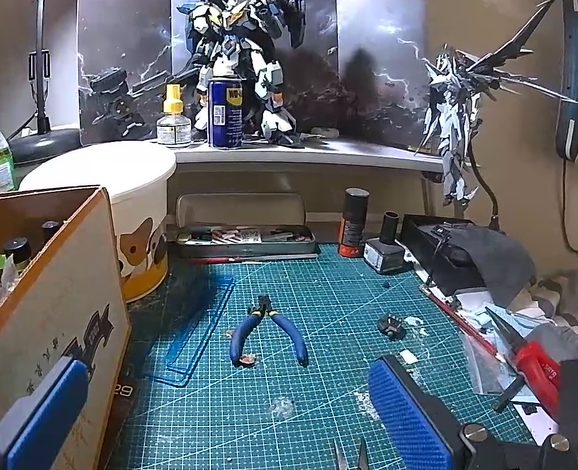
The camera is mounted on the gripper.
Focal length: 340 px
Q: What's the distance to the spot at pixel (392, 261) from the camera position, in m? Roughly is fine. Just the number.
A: 0.46
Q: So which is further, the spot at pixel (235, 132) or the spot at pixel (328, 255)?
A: spot at pixel (328, 255)
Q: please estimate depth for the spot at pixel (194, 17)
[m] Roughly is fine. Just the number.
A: 0.42
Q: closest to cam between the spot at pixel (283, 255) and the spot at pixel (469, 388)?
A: spot at pixel (469, 388)
